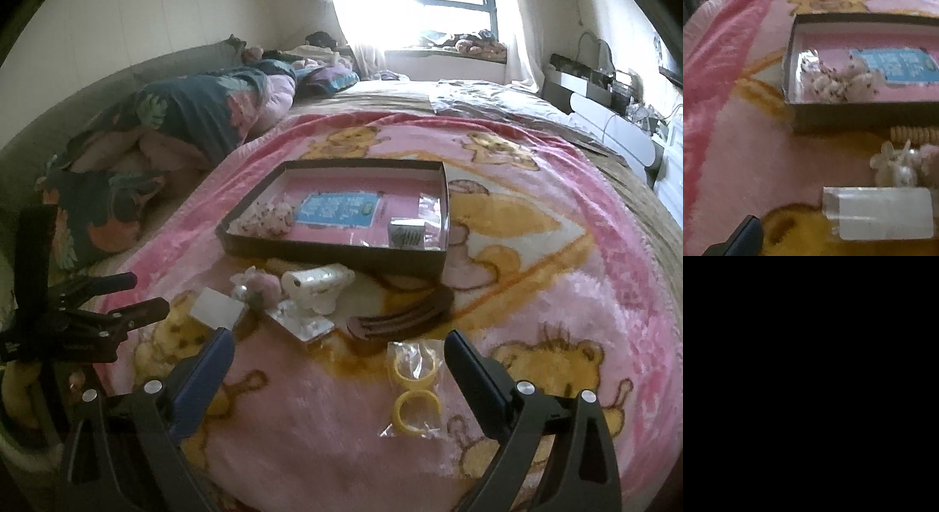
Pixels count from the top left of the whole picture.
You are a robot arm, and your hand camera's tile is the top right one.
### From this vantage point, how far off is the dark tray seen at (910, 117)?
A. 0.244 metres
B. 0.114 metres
A

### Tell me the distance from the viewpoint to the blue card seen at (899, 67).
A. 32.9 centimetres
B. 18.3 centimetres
A

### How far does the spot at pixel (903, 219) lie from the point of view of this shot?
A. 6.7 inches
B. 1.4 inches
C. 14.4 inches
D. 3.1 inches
A

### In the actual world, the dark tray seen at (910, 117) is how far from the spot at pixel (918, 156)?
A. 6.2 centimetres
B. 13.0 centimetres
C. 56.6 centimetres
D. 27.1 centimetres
A

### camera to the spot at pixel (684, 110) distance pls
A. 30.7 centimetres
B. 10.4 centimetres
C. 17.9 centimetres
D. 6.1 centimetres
A

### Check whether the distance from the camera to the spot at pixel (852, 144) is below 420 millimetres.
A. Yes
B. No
A

